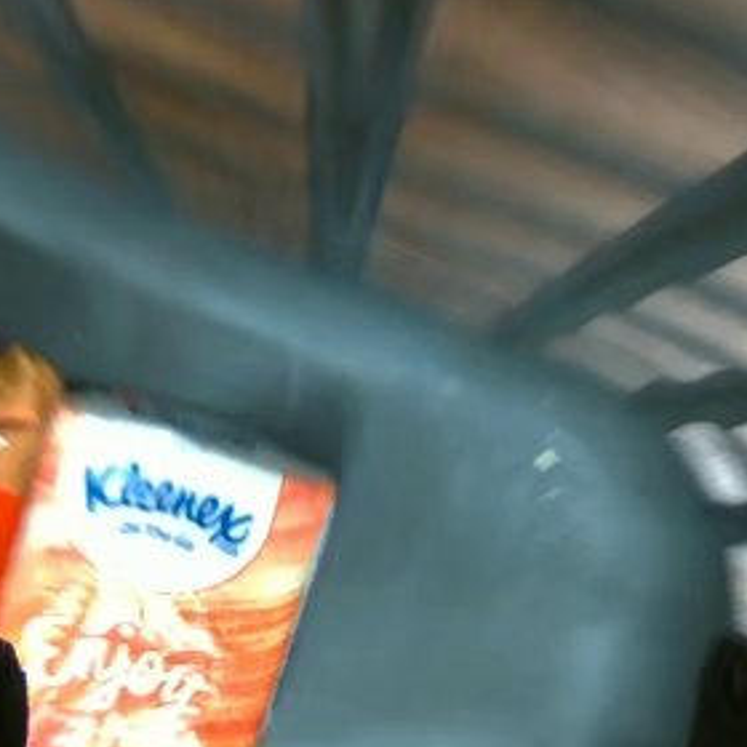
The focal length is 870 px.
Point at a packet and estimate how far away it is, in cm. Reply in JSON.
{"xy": [172, 534], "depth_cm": 16.2}
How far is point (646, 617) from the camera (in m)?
0.186
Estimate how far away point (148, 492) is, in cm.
16.2
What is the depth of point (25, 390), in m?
0.164
